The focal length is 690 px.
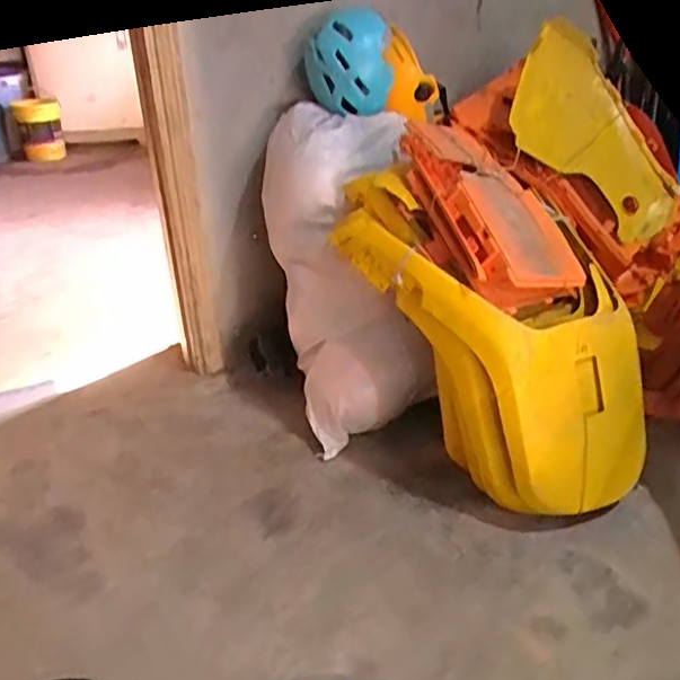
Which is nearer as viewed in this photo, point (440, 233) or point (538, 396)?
point (538, 396)

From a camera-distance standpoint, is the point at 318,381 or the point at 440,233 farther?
the point at 318,381

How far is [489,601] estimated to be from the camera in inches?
44.59

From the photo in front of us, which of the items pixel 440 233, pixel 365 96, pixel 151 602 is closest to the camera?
pixel 151 602

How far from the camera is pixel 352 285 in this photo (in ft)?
4.992

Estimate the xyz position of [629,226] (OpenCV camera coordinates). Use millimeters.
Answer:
(695, -273, 1655)

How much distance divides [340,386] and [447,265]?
434 millimetres

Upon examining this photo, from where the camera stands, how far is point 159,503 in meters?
1.518

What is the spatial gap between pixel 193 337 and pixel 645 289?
1.227 m

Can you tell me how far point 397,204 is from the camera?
143.2 centimetres

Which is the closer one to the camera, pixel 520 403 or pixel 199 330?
pixel 520 403

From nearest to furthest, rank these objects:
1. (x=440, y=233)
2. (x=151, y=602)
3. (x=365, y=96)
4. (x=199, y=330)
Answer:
(x=151, y=602) < (x=440, y=233) < (x=365, y=96) < (x=199, y=330)

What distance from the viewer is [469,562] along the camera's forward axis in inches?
47.62

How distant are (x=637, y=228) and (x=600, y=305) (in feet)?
1.524

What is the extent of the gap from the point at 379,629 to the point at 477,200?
2.558 ft

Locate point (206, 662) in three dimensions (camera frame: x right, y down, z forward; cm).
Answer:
(-20.9, 50.7, 108.1)

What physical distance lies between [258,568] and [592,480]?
2.075 ft

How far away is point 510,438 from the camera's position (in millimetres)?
1218

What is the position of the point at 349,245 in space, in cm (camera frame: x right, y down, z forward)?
(1.9, -19.9, 145.1)

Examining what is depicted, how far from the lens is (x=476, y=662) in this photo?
3.460ft

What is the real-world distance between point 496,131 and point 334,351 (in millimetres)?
790

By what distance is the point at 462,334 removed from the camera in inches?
51.11

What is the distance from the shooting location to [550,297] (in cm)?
135.2
